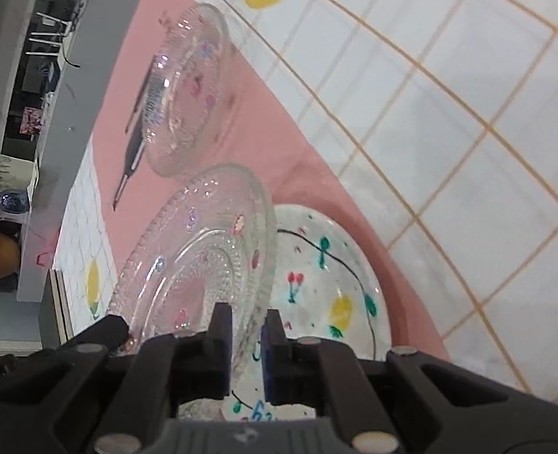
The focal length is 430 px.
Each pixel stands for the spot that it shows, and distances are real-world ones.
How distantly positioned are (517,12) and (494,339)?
12.3 cm

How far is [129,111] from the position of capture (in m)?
0.47

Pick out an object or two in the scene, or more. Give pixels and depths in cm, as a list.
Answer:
- white painted plate [330,277]: 20.7 cm
- lemon-print tablecloth [489,53]: 14.8 cm

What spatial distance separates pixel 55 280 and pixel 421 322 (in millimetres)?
693

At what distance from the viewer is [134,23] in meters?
0.51

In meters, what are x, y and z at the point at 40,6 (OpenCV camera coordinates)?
(-0.973, -0.911, 1.456)

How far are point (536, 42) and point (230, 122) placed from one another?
20.4 cm

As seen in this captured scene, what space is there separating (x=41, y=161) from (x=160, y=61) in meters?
1.65

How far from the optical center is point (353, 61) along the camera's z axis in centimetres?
20.6

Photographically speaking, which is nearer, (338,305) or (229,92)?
(338,305)

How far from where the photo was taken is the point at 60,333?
2.008ft

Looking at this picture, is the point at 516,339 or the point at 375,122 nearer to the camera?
the point at 516,339

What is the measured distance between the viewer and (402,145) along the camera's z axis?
0.596 feet

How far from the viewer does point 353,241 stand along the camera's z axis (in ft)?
0.62

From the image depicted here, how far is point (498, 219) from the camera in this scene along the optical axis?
14.5 cm

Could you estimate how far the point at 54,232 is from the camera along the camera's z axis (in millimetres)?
2051

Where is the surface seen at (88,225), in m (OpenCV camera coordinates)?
(-0.265, -0.001, 0.573)

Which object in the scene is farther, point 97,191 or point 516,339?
point 97,191
